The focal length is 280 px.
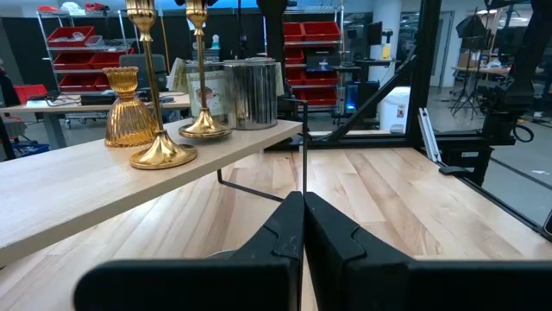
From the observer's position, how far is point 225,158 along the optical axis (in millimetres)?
298

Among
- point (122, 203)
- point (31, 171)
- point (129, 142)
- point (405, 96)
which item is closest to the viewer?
point (122, 203)

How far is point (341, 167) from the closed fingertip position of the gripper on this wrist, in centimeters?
55.1

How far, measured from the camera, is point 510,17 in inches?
156.04

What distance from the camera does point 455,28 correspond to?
4.180 meters

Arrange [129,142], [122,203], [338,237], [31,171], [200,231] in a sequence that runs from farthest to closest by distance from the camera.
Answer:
[200,231], [129,142], [31,171], [122,203], [338,237]

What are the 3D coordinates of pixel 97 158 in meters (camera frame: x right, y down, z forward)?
(-0.195, 0.000, 0.300)

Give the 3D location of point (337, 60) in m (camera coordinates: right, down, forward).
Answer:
(0.765, -1.266, 3.600)

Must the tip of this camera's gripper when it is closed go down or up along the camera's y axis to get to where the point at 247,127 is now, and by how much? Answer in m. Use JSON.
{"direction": "up", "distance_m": 0.062}

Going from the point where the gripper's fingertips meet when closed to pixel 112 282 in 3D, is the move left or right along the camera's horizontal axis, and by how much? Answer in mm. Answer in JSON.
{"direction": "left", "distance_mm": 31}

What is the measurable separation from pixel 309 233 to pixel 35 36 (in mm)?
5460

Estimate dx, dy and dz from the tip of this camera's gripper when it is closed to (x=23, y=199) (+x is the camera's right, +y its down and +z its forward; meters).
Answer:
(-0.207, 0.013, 0.105)

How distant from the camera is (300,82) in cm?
371.4

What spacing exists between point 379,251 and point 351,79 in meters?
3.811

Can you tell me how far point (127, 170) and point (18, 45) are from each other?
5.355 m

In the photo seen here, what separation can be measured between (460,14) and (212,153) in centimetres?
525.0

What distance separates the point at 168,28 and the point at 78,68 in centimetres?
141.3

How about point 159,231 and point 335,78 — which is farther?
point 335,78

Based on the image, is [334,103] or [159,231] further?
[334,103]

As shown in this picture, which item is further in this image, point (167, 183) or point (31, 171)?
point (31, 171)

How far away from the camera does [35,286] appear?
324 millimetres

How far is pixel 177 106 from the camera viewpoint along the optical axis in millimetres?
1982

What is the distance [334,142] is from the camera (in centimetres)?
76.3

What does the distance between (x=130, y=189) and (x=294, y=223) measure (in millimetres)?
194

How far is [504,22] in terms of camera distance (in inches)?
159.56

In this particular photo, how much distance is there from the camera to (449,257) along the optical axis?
0.352 m

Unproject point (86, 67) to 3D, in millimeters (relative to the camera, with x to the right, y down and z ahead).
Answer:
(-2796, -1317, 4032)
